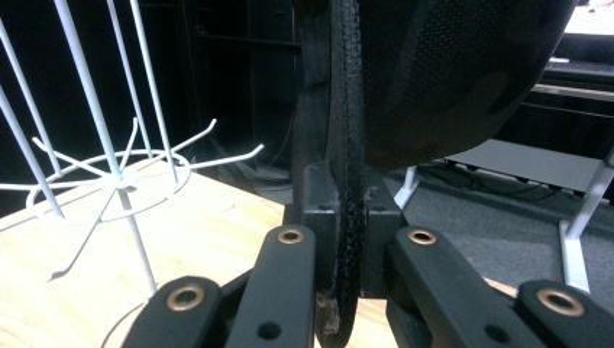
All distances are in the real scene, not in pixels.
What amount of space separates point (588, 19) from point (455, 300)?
168.9 cm

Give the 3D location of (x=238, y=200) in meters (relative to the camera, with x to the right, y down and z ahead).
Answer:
(-0.124, 0.049, 0.571)

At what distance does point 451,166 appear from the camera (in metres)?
1.89

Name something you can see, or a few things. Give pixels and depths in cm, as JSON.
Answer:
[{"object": "rack", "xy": [116, 174], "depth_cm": 22.6}]

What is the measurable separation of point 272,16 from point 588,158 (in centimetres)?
148.4

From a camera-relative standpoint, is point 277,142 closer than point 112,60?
No

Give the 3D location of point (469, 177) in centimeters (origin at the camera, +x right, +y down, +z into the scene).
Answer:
(97.7, 2.4, 187.5)

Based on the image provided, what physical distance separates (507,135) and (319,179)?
1645 mm

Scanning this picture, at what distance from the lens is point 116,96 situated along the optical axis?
114.5 cm

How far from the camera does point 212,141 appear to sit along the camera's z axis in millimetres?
1608

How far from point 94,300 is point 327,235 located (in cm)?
41.3

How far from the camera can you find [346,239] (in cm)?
7.9

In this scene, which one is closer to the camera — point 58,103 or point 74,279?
point 74,279

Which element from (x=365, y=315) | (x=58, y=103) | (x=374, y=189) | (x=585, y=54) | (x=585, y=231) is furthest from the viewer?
(x=585, y=231)

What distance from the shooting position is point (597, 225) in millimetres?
1473

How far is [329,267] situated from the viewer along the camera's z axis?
3.26 inches

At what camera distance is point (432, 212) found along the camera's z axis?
1572 mm

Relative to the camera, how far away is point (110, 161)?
0.22 meters
